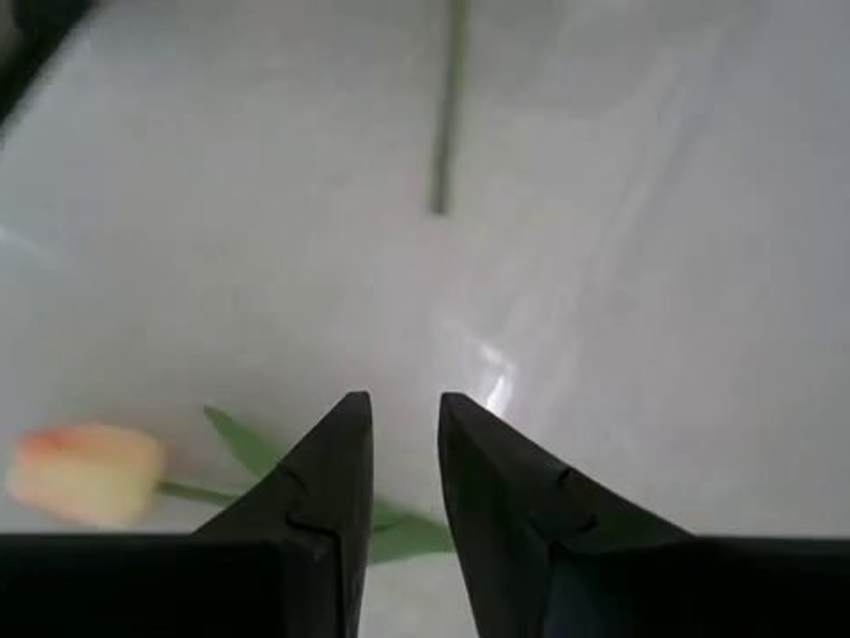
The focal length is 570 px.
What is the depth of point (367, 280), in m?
0.223
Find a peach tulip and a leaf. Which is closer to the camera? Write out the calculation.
Peach tulip: at (87, 468), depth ≈ 18.0 cm
Leaf: at (257, 452), depth ≈ 21.2 cm
Compare the depths: 18.0 < 21.2
Closer to the camera: peach tulip
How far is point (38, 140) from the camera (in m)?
0.217
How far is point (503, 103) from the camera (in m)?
0.236
